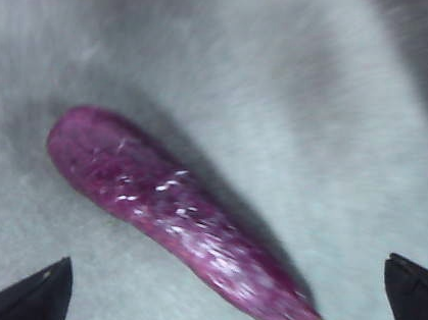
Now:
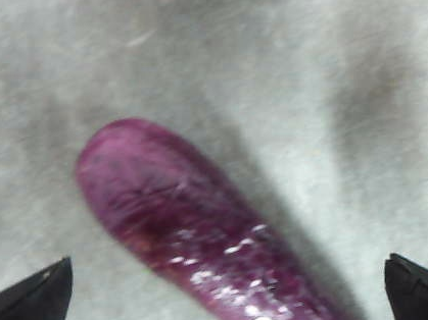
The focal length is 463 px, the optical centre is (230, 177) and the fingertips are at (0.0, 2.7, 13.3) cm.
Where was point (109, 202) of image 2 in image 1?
[71, 161]
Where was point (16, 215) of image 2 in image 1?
[8, 188]
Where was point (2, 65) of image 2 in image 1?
out of view
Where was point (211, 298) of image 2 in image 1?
[150, 224]
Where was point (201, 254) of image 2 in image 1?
[139, 192]
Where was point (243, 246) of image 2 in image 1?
[170, 185]
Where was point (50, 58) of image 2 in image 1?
[26, 72]
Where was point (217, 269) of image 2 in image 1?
[151, 202]
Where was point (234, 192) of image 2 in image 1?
[161, 149]
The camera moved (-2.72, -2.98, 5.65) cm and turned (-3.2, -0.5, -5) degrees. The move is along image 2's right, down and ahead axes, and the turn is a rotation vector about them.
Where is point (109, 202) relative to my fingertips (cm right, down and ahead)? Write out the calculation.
Match in image 1: (71, 161)
Lens distortion: small
Without the rotation = (71, 161) rotated by (3.2, 0.5, 5) degrees = (78, 121)
Disparity in y = 121 - 202 = -81 px
Pixels from centre = 121 - 177 = -56 px
Depth = (focal length * move down - pixels from centre * move ahead) / disparity = (463 * (-2.98) - (-56) * 5.65) / (-81) = (-1379.74 - (-316.4)) / (-81) = -1063.34 / (-81) = 13.1 cm
Right of the camera = (x - centre x) * depth / focal length = (109 - 230) * 13.1 / 463 = -3.4 cm
Down from the camera = (y - centre y) * depth / focal length = (202 - 177) * 13.1 / 463 = 0.7 cm
Offset = (right, down, depth) - fingertips = (-3.4, 0.7, 13.1) - (0.0, 2.7, 13.3) = (-3.4, -2.0, -0.2) cm
Between the fingers? no
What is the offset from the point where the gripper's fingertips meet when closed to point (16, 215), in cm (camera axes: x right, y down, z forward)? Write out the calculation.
Match in image 1: (8, 188)
Lens distortion: small
Without the rotation = (8, 188) rotated by (3.2, 0.5, 5) degrees = (14, 143)
Disparity in y = 143 - 215 = -72 px
Pixels from centre = 143 - 177 = -34 px
Depth = (focal length * move down - pixels from centre * move ahead) / disparity = (463 * (-2.98) - (-34) * 5.65) / (-72) = (-1379.74 - (-192.1)) / (-72) = -1187.64 / (-72) = 16.5 cm
Right of the camera = (x - centre x) * depth / focal length = (16 - 230) * 16.5 / 463 = -7.6 cm
Down from the camera = (y - centre y) * depth / focal length = (215 - 177) * 16.5 / 463 = 1.4 cm
Offset = (right, down, depth) - fingertips = (-7.6, 1.4, 16.5) - (0.0, 2.7, 13.3) = (-7.6, -1.3, 3.2) cm
Between the fingers? no
